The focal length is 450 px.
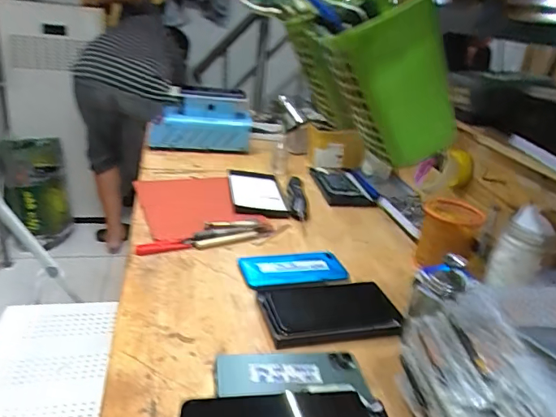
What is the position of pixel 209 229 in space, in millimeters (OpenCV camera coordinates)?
(-109, 33, 726)

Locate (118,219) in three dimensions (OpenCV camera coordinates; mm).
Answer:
(-705, 48, 2014)

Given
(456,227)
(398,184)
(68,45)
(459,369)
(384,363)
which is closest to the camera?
(459,369)

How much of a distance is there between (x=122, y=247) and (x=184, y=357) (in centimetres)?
149.9

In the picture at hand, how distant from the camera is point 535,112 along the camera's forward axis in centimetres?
61.7

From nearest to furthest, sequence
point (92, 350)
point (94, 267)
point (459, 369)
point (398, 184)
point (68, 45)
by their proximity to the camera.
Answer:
point (459, 369)
point (92, 350)
point (398, 184)
point (68, 45)
point (94, 267)

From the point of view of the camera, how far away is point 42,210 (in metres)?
1.754

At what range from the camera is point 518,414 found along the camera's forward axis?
0.319 meters

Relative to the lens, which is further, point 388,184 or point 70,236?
point 70,236

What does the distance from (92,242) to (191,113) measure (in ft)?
3.583

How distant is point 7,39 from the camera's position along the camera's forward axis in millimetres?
1628

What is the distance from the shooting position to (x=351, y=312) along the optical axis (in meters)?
0.568

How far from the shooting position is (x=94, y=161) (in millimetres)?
1751

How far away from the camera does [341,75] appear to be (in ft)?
1.098

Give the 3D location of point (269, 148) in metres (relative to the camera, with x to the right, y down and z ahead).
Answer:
(-0.023, -0.152, 1.160)

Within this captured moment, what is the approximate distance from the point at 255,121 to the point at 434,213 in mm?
646

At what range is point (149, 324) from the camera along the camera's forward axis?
0.530 meters

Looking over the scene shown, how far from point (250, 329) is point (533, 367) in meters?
0.301

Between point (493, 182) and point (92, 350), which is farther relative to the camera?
point (92, 350)

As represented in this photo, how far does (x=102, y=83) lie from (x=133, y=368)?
1.275 m

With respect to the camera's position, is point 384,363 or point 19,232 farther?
point 19,232

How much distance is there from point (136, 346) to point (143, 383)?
5.4 cm

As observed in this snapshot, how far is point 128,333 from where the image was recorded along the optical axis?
1.670 feet
